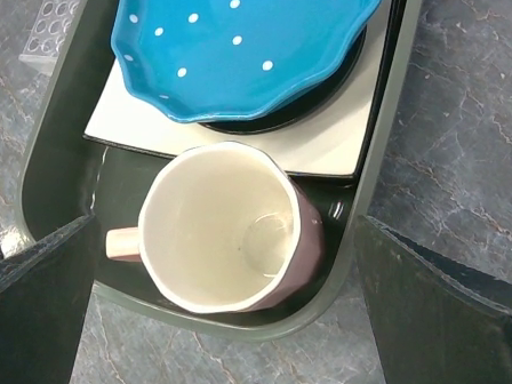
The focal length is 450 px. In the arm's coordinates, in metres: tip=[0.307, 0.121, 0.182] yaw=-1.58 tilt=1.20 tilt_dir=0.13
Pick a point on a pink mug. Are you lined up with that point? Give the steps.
Pink mug: at (226, 239)
Spot straight below the gripper: (313, 272)
Error right in the picture ≈ -0.050 m
Error up in the picture ≈ 0.021 m
Picture right, in the arm's axes = (cos(yaw), sin(yaw)) = (cos(-1.58), sin(-1.58)) = (-0.009, -1.000)
Picture up, in the arm's axes = (-sin(yaw), cos(yaw)) = (1.000, -0.009)
Move = error right × picture right + error up × picture up = -0.050 × (-0.009, -1.000) + 0.021 × (1.000, -0.009) = (0.021, 0.050) m
Target = tip + move = (0.307, 0.121) + (0.021, 0.050) = (0.328, 0.171) m
Length of the move = √(0.021² + 0.050²) = 0.054 m
Lined up (within 0.02 m)? 0.054 ≥ 0.02, so no
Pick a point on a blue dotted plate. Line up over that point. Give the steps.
Blue dotted plate: at (247, 2)
Spot straight below the gripper: (313, 272)
Error right in the picture ≈ -0.025 m
Error up in the picture ≈ 0.181 m
Picture right, in the arm's axes = (cos(yaw), sin(yaw)) = (cos(-1.58), sin(-1.58)) = (-0.009, -1.000)
Picture up, in the arm's axes = (-sin(yaw), cos(yaw)) = (1.000, -0.009)
Move = error right × picture right + error up × picture up = -0.025 × (-0.009, -1.000) + 0.181 × (1.000, -0.009) = (0.181, 0.023) m
Target = tip + move = (0.307, 0.121) + (0.181, 0.023) = (0.488, 0.144) m
Length of the move = √(0.181² + 0.023²) = 0.182 m
Lined up to begin with (within 0.02 m)? 0.182 ≥ 0.02, so no
